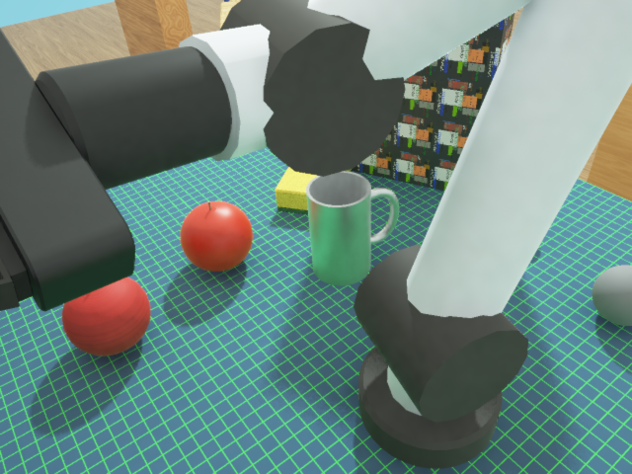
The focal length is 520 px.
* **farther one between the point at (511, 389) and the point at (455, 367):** The point at (511, 389)
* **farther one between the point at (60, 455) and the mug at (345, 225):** The mug at (345, 225)
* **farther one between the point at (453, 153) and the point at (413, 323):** The point at (453, 153)
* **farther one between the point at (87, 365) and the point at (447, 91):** The point at (447, 91)
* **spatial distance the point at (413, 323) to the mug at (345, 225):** 18.3 cm
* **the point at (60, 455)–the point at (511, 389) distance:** 38.3 cm
